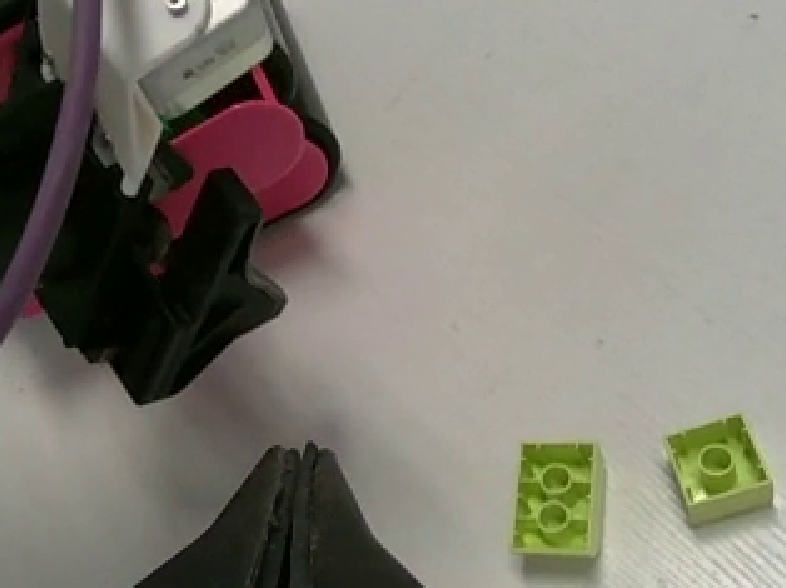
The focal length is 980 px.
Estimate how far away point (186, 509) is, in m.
0.480
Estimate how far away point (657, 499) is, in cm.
39.4
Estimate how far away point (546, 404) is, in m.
0.434
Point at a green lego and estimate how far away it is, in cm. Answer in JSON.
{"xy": [724, 479], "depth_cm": 36.9}
